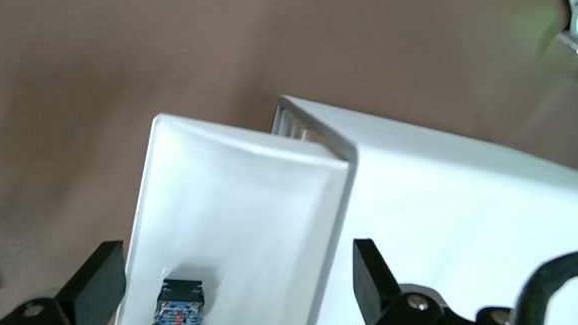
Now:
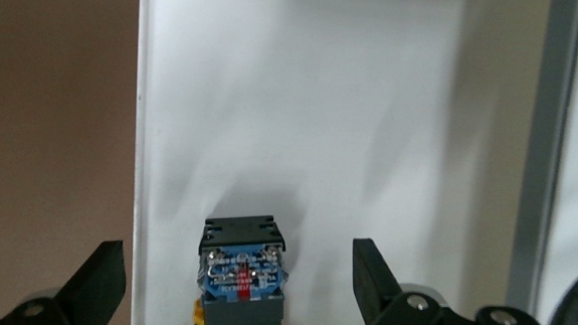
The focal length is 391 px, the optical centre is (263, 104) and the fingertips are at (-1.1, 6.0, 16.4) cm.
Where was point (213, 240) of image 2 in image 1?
[166, 296]
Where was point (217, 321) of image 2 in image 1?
out of view
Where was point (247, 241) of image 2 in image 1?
[183, 299]
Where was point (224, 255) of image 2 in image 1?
[170, 305]
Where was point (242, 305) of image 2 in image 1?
out of view
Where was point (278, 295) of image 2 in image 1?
out of view
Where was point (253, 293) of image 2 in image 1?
out of view
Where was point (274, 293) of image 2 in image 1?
out of view
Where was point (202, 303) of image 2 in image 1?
out of view
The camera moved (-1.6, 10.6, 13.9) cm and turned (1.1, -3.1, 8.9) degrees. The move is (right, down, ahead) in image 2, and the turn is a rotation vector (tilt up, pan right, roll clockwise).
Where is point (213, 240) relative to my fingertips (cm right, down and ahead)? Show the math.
In image 1: (166, 296)
Lens distortion: small
With the camera's turn undone = (166, 296) rotated by (-1.1, 3.1, -8.9) degrees = (219, 315)
Parallax in y = 315 - 240 = 75 px
Pixels from centre = 315 - 104 = 211 px
Depth = (focal length · move down - pixels from centre · move ahead) / parallax = (391 · 10.6 - 211 · 13.9) / 75 = (4144.6 - 2932.9) / 75 = 1211.7 / 75 = 16.2 cm
Right of the camera = (x - centre x) · depth / focal length = (213 - 263) · 16.2 / 391 = -2.1 cm
Down from the camera = (y - centre y) · depth / focal length = (240 - 104) · 16.2 / 391 = 5.6 cm
From the fingertips = (right, down, depth) - fingertips = (-2.1, 5.6, 16.2) - (-1.1, 6.0, 16.4) = (-1.0, -0.4, -0.2) cm
Between the fingers? yes
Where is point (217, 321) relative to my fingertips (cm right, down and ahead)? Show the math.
In image 1: out of view, so can't triangulate
Depth ≈ 15.4 cm
Right of the camera ≈ -1.8 cm
Down from the camera ≈ 8.7 cm
From the fingertips = (right, down, depth) - fingertips = (-1.8, 8.7, 15.4) - (-1.1, 6.0, 16.4) = (-0.7, 2.7, -1.0) cm
Between the fingers? no
